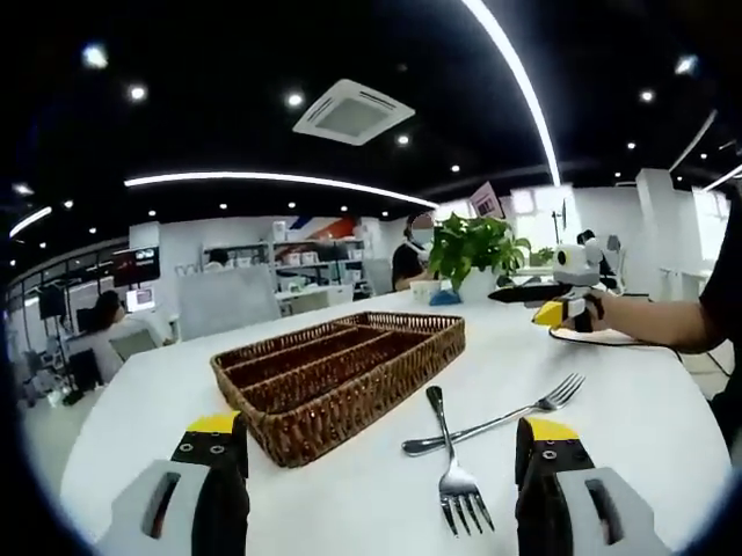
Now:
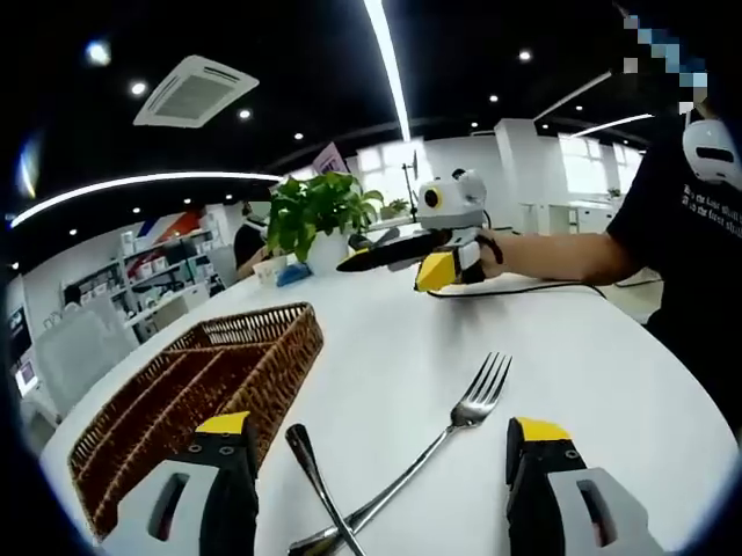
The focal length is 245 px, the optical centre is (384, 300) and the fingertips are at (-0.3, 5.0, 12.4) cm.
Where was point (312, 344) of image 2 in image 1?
[457, 346]
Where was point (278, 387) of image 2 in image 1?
[431, 361]
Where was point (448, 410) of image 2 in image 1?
[537, 399]
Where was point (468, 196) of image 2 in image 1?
[588, 260]
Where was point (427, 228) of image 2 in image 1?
[556, 280]
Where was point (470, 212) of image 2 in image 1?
[587, 274]
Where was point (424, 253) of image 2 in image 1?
[548, 299]
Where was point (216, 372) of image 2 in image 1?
[381, 343]
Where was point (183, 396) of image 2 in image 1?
[348, 352]
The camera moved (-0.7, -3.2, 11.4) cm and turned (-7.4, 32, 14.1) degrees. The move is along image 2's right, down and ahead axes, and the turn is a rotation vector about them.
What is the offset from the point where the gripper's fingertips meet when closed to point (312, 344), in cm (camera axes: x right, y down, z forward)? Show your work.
Match in image 1: (457, 346)
Lens distortion: small
With the camera's turn undone = (457, 346) rotated by (7.4, -32, -14.1) degrees = (323, 311)
Parallax in y = 311 - 344 = -33 px
Pixels from centre = 311 - 300 = 11 px
Depth = (focal length * move down - pixels from centre * move ahead) / parallax = (245 * (-3.2) - 11 * 11.4) / (-33) = (-784 - 125.4) / (-33) = -909.4 / (-33) = 27.6 cm
Right of the camera ≈ -8.4 cm
Down from the camera ≈ 5.2 cm
Offset = (right, down, depth) - fingertips = (-8.4, 5.2, 27.6) - (-0.3, 5.0, 12.4) = (-8.1, 0.2, 15.2) cm
Is that point where the fingertips would close? no
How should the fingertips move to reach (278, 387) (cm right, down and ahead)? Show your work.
Match in image 1: (431, 361)
Lens distortion: too large to triangulate
Estimated depth ≈ 19.0 cm
Right of the camera ≈ -9.2 cm
Down from the camera ≈ 7.6 cm
Offset = (right, down, depth) - fingertips = (-9.2, 7.6, 19.0) - (-0.3, 5.0, 12.4) = (-8.9, 2.6, 6.6) cm
Is that point where the fingertips would close? no
